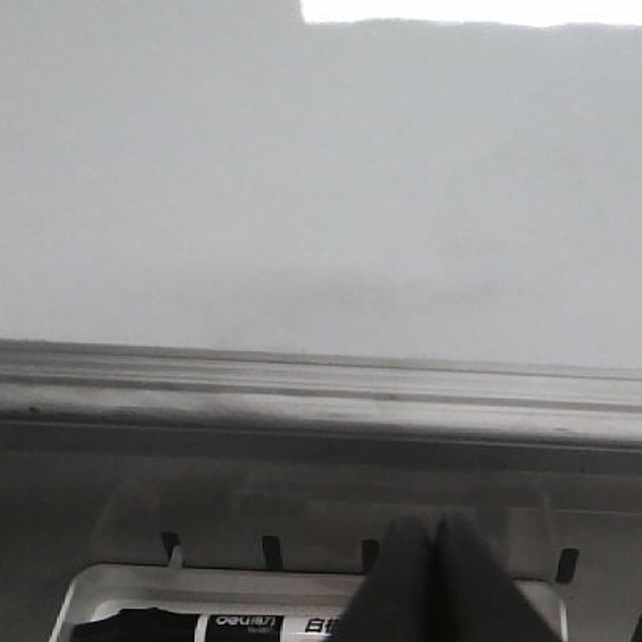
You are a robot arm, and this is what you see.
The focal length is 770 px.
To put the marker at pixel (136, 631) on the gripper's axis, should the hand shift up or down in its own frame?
down
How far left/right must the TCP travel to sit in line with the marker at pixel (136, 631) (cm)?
11.6 cm to the left
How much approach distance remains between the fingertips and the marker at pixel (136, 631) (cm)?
about 15.2 cm
